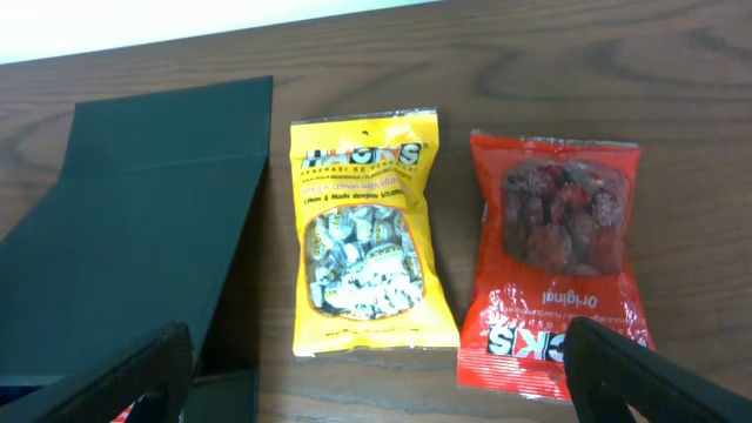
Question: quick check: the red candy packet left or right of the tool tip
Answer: right

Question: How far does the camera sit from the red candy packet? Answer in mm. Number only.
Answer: 227

